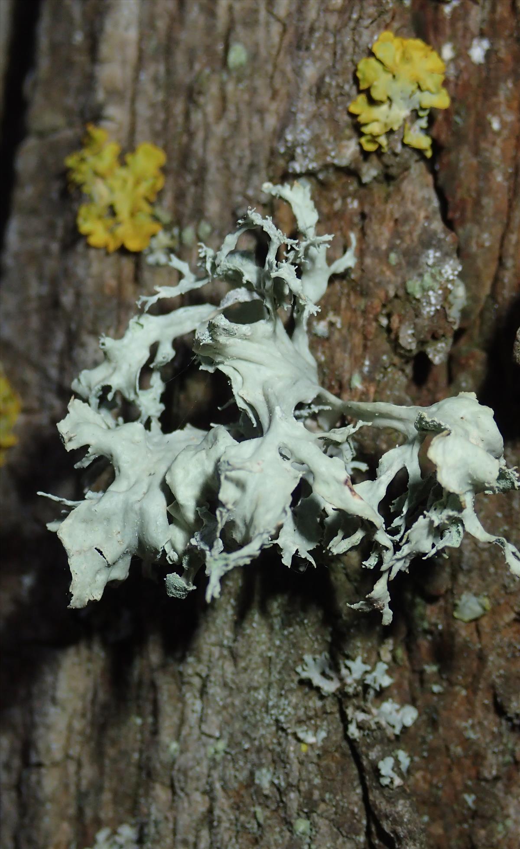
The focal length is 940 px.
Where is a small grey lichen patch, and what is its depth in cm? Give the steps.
Location: (359, 688)
Edges: (304, 655), (409, 727)
Size in pixels = sqrt((409 - 304)^2 + (727 - 655)^2) = 127 px
Physical size: about 1.1 cm
Distance = focal length * physical size / size in pixels = 940 * 1.1 / 127 = 8.1 cm
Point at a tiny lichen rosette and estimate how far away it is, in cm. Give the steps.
Location: (116, 192)
Edges: (99, 127), (128, 249)
Size in pixels = sqrt((128 - 99)^2 + (249 - 127)^2) = 125 px
Physical size: about 1.2 cm
Distance = focal length * physical size / size in pixels = 940 * 1.2 / 125 = 9.0 cm
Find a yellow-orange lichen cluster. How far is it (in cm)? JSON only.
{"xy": [398, 91], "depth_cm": 8.2}
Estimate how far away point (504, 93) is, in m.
0.082
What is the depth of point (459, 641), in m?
0.082
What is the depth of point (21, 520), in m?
0.100
